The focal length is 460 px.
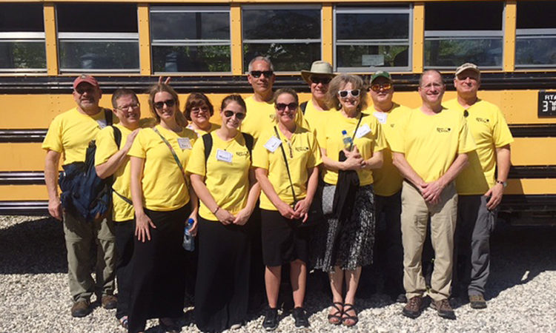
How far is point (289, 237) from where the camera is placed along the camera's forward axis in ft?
9.42

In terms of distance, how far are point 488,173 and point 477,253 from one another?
58cm

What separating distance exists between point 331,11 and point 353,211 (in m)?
1.58

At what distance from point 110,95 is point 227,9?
1.12 metres

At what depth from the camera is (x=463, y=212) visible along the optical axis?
3238 millimetres

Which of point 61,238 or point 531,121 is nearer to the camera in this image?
point 531,121

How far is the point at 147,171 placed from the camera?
9.00 ft

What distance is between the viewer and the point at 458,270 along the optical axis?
3.54 metres

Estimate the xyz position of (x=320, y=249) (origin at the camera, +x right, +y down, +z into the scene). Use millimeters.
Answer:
(273, 534, 2963)

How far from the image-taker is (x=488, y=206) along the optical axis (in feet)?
10.5

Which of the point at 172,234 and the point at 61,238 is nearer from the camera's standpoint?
the point at 172,234

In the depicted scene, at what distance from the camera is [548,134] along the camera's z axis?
3605 millimetres

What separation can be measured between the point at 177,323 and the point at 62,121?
5.13ft

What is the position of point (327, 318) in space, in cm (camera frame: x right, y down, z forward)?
(33, 102, 311)

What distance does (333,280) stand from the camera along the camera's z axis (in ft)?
9.86

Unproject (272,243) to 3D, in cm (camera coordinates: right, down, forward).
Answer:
(-3, 48, 287)

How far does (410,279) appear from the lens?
310 cm

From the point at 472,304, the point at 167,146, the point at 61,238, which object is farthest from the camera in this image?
the point at 61,238

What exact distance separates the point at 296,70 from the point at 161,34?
3.50 ft

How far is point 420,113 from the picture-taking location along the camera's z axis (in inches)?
118

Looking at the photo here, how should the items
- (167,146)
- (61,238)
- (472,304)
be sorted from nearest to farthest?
(167,146) < (472,304) < (61,238)

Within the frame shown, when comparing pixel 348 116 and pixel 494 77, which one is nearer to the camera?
pixel 348 116

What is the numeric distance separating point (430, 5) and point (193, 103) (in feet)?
6.50
